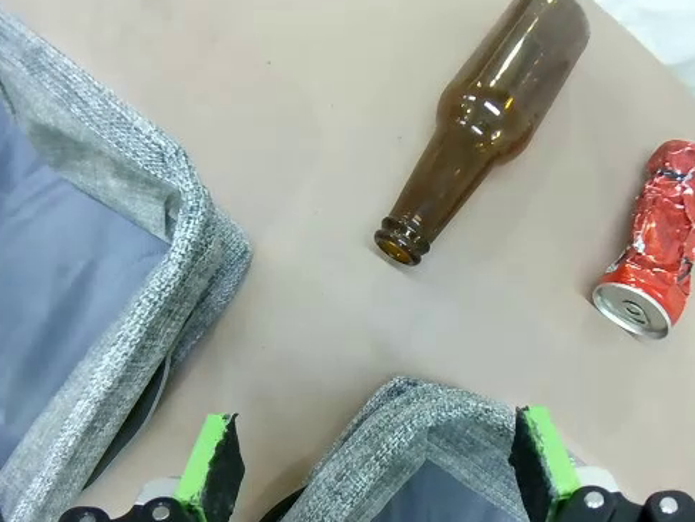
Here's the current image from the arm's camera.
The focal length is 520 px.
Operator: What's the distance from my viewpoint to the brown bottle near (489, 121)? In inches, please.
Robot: 9.9 inches
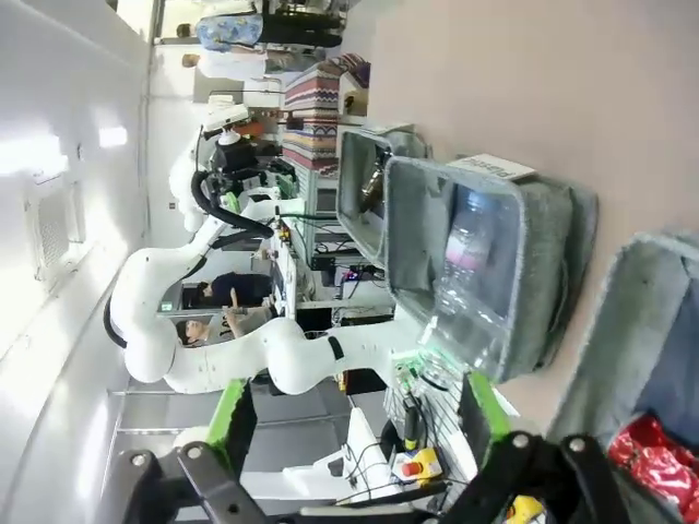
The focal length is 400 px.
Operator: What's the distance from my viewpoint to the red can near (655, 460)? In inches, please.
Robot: 8.9 inches
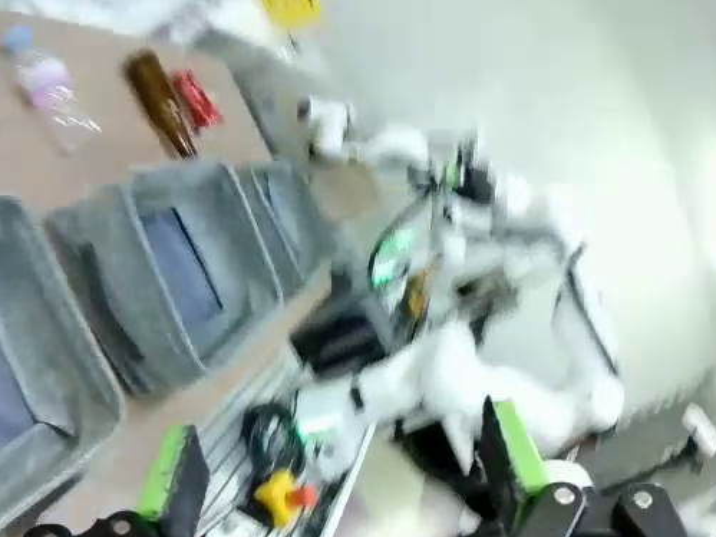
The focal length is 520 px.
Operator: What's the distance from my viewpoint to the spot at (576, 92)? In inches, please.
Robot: 113.8 inches
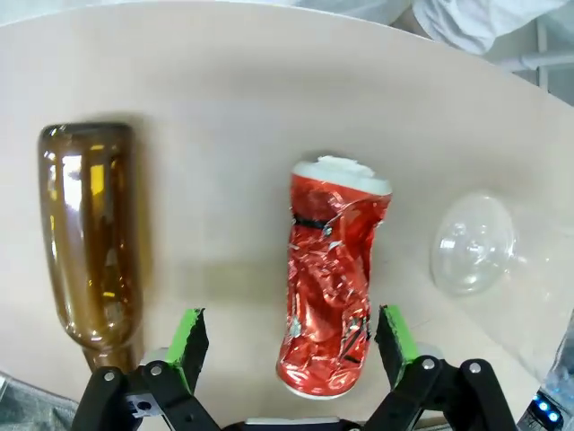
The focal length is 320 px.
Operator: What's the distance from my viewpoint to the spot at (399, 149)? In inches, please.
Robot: 7.4 inches
